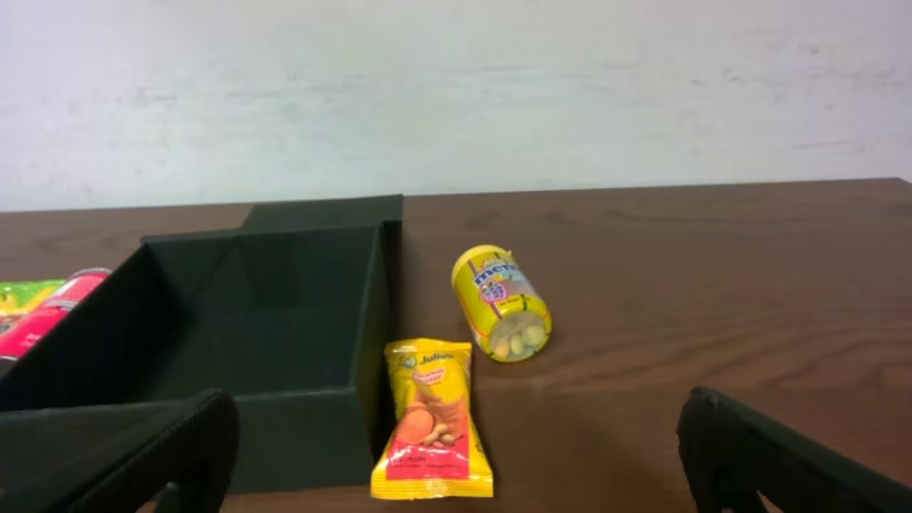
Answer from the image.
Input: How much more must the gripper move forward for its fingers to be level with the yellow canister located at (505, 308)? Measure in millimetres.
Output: 198 mm
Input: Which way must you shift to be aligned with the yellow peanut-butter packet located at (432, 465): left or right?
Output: left
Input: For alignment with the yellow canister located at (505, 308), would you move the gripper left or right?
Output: right
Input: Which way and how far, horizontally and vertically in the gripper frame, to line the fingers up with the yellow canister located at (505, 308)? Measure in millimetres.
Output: right by 35 mm, down by 92 mm
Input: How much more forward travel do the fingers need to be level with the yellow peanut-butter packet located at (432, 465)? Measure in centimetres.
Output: 10.8 cm
